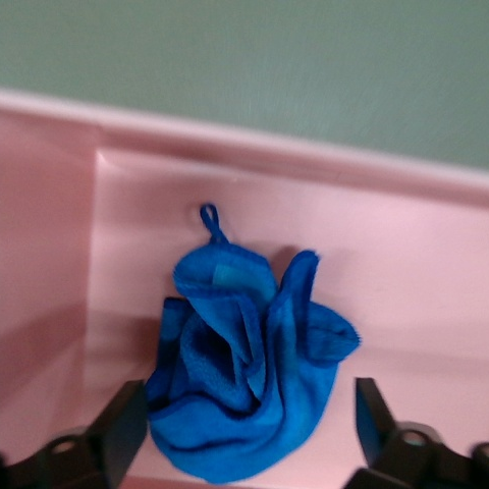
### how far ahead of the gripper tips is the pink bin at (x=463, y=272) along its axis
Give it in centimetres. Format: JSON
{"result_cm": 8.4}

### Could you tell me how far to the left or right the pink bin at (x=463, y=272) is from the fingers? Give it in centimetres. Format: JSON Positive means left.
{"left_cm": -12.8}

